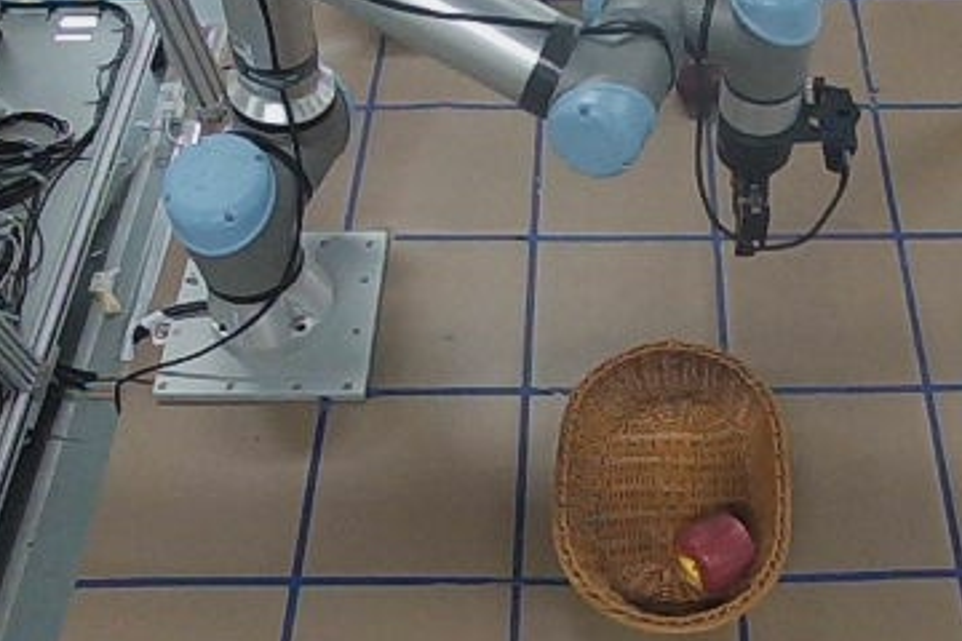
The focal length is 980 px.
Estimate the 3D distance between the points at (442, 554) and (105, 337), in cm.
152.3
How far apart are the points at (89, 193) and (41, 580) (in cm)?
90.4
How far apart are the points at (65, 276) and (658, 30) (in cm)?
182.1
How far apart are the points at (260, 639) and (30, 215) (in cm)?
162.7
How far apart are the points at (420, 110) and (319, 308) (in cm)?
39.8
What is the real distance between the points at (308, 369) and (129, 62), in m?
1.737
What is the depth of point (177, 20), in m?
1.259
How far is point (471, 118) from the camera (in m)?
1.407
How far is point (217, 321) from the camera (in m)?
1.190
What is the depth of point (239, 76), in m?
1.050
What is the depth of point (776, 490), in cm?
104.1
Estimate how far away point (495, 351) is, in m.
1.208
